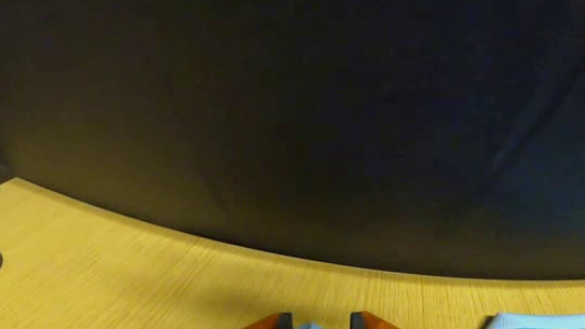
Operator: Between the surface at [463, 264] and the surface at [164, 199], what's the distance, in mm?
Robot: Close to 227 mm.
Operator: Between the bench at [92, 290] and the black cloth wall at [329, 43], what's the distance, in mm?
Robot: Close to 249 mm.
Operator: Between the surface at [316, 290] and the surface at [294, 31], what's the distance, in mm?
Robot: Close to 195 mm.
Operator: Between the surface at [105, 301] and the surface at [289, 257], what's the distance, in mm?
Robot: Close to 150 mm.
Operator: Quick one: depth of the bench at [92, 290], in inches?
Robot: The bench at [92, 290] sits about 8.5 in away.
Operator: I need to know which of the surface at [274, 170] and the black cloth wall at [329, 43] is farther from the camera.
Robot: The surface at [274, 170] is farther.
